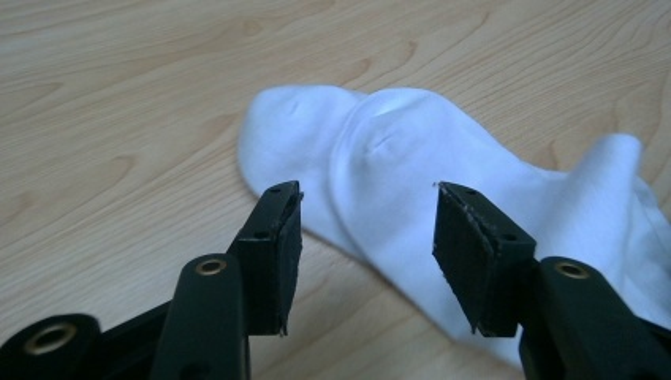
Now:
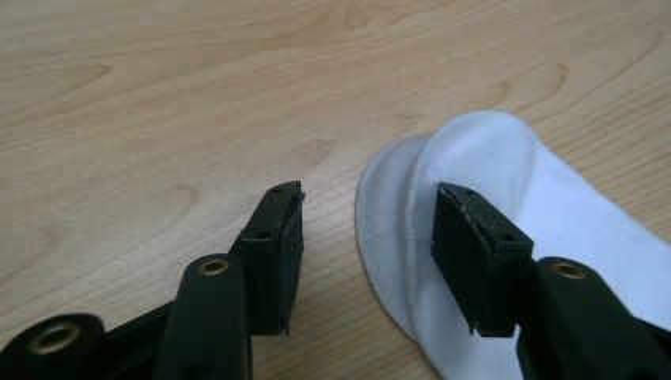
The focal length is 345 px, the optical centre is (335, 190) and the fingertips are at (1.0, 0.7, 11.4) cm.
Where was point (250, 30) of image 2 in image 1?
[170, 46]
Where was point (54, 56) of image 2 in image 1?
[17, 80]
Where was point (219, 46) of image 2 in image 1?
[146, 59]
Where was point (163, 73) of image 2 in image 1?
[103, 83]
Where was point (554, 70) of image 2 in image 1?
[406, 47]
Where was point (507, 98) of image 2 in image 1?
[369, 70]
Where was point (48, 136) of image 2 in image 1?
[17, 135]
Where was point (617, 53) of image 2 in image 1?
[455, 29]
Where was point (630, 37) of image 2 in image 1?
[465, 17]
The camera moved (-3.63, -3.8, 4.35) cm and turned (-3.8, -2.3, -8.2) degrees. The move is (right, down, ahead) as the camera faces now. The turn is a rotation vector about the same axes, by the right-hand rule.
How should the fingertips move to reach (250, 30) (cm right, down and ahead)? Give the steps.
Same point in image 1: (170, 46)
Lens distortion: small
Without the rotation = (170, 46) rotated by (3.8, 2.3, 8.2) degrees = (206, -1)
Parallax in x = 206 - 250 = -44 px
Pixels from centre = 206 - 335 = -129 px
Depth = (focal length · move right - pixels from centre · move ahead) / parallax = (345 · (-3.63) - (-129) · 4.35) / (-44) = (-1252.35 - (-561.15)) / (-44) = -691.2 / (-44) = 15.7 cm
Right of the camera = (x - centre x) · depth / focal length = (250 - 335) · 15.7 / 345 = -3.9 cm
Down from the camera = (y - centre y) · depth / focal length = (30 - 190) · 15.7 / 345 = -7.3 cm
From the fingertips = (right, down, depth) - fingertips = (-3.9, -7.3, 15.7) - (1.0, 0.7, 11.4) = (-4.9, -8.0, 4.3) cm
Between the fingers? no
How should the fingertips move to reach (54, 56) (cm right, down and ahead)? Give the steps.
Same point in image 1: (17, 80)
Lens distortion: small
Without the rotation = (17, 80) rotated by (3.8, 2.3, 8.2) degrees = (54, 15)
Parallax in y = 15 - 56 = -41 px
Pixels from centre = 15 - 190 = -175 px
Depth = (focal length · move down - pixels from centre · move ahead) / parallax = (345 · (-3.8) - (-175) · 4.35) / (-41) = (-1311 - (-761.25)) / (-41) = -549.75 / (-41) = 13.4 cm
Right of the camera ≈ -11.1 cm
Down from the camera ≈ -5.3 cm
From the fingertips = (right, down, depth) - fingertips = (-11.1, -5.3, 13.4) - (1.0, 0.7, 11.4) = (-12.1, -6.0, 2.0) cm
Between the fingers? no
